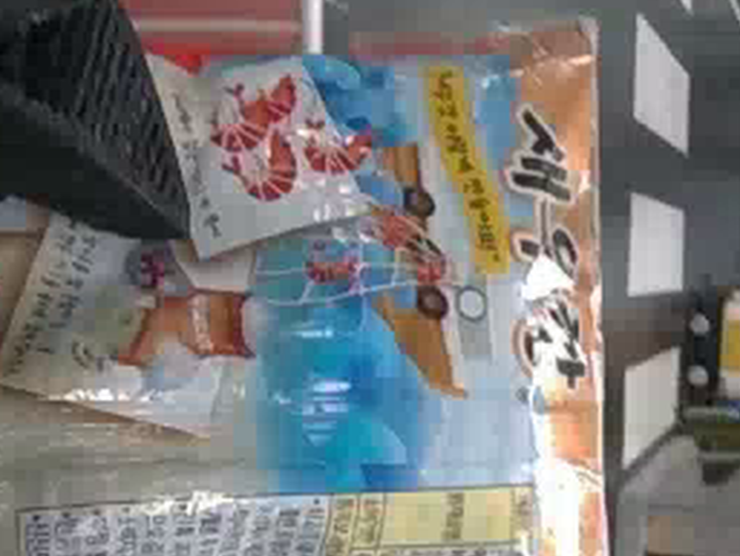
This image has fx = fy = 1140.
### The spot at (418, 338) is how far from the camera (inches)? Number only.
6.9

### What's the distance from my viewpoint to the spot at (53, 298) (inches)? Number only.
6.9

### camera to the spot at (577, 482) distance pls
[inches] Number only.
7.1

### Does the spot at (73, 543) sit beyond the 3.1in mark from the camera? True or false?
True

### Can you tell how far the spot at (24, 370) is from the camera (inches)? Number only.
6.7

### how far away is the spot at (298, 321) from the camera in this shot
[inches] Number only.
6.8

